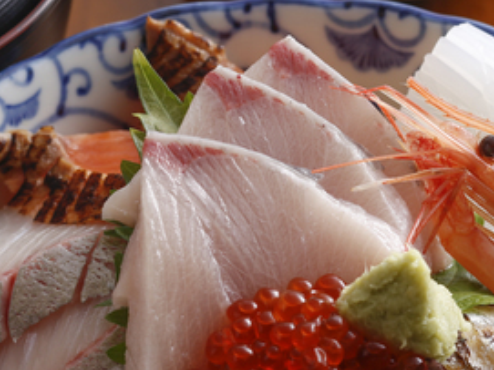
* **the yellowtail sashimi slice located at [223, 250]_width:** 2 inches
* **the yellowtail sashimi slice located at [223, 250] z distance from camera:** 12 inches
